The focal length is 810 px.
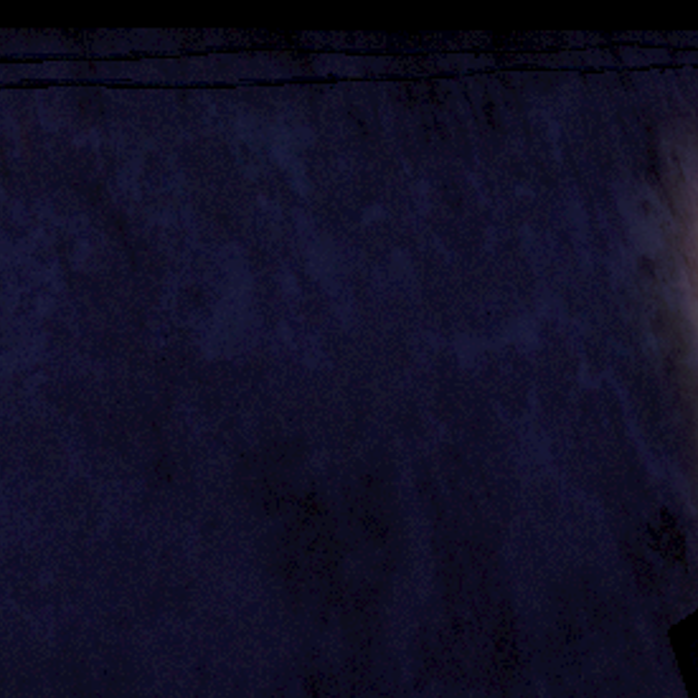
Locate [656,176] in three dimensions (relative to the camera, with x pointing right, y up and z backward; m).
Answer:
(1.33, 0.79, -3.69)

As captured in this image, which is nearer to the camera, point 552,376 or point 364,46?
point 364,46

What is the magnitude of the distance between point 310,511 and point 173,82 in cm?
129

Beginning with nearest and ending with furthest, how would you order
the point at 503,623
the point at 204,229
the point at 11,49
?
the point at 11,49 < the point at 204,229 < the point at 503,623

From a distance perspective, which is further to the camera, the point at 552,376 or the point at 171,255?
the point at 552,376

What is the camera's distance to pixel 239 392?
2320 millimetres

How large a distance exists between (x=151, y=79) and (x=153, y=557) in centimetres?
130

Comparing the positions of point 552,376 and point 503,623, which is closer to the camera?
point 503,623

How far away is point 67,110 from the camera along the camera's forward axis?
6.87ft

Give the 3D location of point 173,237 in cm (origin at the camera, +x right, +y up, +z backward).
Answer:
(-50, 32, -225)

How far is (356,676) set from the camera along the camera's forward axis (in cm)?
243

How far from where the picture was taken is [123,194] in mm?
2170

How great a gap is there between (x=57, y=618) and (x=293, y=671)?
658mm

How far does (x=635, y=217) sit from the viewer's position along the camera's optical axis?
355 centimetres

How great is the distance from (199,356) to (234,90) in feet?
2.78

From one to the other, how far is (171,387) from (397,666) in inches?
39.6

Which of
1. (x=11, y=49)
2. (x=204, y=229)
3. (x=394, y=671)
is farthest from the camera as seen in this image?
(x=394, y=671)

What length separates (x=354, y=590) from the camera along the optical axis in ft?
8.09

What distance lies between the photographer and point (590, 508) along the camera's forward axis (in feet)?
10.1

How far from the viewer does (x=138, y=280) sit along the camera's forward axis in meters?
2.17

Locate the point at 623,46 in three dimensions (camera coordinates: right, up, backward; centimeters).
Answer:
(126, 141, -374)

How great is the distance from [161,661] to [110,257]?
3.24 feet

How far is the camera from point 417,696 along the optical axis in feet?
8.35
